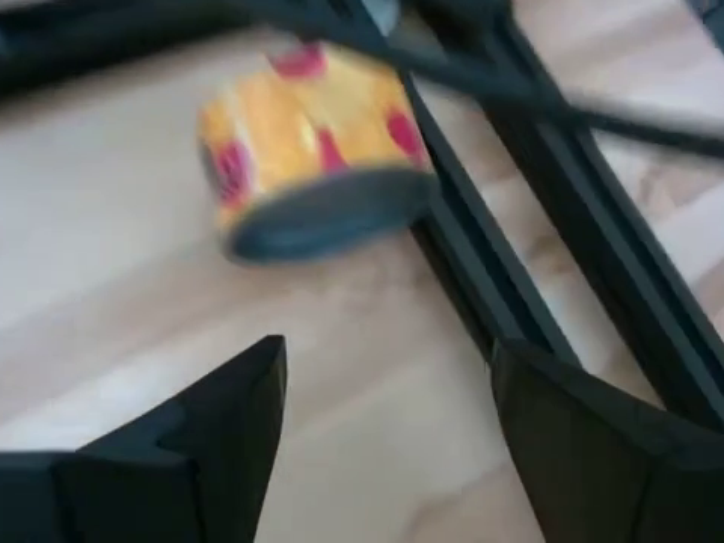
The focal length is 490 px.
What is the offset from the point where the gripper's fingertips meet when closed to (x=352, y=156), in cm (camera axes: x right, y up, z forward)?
(-0.9, 4.4, -0.2)

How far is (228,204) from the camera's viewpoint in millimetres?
113

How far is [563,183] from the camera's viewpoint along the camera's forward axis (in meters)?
0.183

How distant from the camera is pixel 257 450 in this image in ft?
0.266

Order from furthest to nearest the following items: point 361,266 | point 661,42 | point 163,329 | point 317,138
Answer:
point 661,42 → point 361,266 → point 163,329 → point 317,138

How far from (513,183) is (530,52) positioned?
5.0 centimetres

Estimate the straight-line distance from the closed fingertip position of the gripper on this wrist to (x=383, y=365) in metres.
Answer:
0.060

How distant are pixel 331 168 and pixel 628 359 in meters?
0.148

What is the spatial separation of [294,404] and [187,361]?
0.037 meters

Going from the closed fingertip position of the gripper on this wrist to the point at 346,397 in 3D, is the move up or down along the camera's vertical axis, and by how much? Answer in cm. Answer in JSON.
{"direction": "down", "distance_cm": 2.3}

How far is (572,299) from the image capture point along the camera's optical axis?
19.0 centimetres

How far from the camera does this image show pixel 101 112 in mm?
166

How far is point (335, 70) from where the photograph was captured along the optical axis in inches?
4.44

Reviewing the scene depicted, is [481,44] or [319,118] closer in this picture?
[319,118]

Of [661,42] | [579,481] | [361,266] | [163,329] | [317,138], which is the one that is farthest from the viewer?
[661,42]

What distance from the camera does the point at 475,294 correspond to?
0.551 feet

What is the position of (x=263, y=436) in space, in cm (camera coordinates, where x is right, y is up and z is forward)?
(-1.7, -2.9, 8.5)

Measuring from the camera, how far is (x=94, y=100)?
0.166m

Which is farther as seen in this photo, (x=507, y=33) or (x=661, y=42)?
(x=661, y=42)

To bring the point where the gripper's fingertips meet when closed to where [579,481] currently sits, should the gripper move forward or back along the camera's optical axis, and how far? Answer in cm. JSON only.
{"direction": "back", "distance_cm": 3.5}

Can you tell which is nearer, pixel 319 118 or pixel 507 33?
pixel 319 118

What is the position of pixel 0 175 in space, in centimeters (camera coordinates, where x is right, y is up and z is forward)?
(-11.6, 3.1, 15.2)

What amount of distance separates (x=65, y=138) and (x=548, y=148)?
6.70 inches

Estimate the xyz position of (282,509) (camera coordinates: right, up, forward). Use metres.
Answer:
(-0.024, -0.073, 0.148)

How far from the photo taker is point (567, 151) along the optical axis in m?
0.184

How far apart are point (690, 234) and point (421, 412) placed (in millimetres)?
142

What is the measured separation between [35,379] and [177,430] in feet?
0.344
